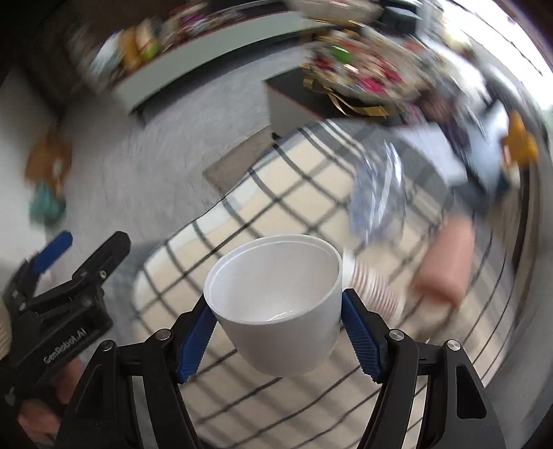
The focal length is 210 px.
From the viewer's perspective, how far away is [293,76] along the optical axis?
48.6 centimetres

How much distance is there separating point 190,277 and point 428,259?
307 millimetres

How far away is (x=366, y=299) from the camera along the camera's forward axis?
188mm

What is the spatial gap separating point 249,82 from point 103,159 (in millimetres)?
1076

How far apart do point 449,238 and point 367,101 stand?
1.066ft

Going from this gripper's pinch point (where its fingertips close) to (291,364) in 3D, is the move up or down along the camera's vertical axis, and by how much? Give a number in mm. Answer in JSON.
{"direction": "down", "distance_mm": 29}

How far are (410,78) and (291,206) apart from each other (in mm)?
475

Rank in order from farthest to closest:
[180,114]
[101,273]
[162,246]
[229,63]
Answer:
[229,63] > [180,114] > [162,246] > [101,273]

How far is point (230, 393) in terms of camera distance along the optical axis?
21.8cm

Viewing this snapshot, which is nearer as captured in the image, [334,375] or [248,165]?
[334,375]

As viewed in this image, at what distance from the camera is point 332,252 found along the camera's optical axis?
0.367ft

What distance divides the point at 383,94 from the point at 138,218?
1039 millimetres

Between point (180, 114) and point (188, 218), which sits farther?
point (180, 114)

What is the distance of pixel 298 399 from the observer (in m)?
0.21

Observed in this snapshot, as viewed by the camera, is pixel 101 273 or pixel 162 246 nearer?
pixel 101 273

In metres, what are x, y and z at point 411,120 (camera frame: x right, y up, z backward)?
(0.343, 0.303, -0.410)

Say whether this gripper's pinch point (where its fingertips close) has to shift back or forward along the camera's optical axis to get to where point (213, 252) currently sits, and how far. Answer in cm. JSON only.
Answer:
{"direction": "forward", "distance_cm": 14.0}

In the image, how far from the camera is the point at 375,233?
228 mm

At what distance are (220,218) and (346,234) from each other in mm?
168

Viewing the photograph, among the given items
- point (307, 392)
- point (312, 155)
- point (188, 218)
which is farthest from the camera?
point (188, 218)

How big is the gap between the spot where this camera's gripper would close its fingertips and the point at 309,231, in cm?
15.3

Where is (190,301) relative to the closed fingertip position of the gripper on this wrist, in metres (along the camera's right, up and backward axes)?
(-0.116, -0.047, -0.124)

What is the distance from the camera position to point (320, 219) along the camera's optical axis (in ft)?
0.90

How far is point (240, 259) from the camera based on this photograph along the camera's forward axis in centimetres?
12.3

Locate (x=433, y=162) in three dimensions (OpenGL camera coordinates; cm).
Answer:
(36.3, 17.6, -38.1)

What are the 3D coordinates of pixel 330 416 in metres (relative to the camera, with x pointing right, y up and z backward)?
(0.069, -0.237, -0.202)

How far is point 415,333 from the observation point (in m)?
0.23
